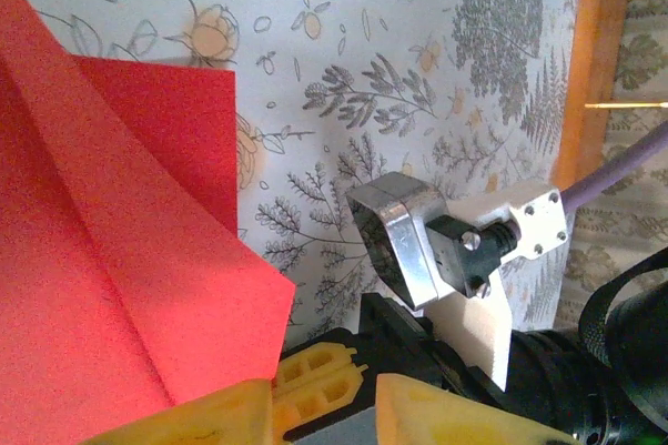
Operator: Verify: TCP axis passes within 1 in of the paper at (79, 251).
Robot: no
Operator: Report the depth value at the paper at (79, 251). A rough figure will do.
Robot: Approximately 5 in.
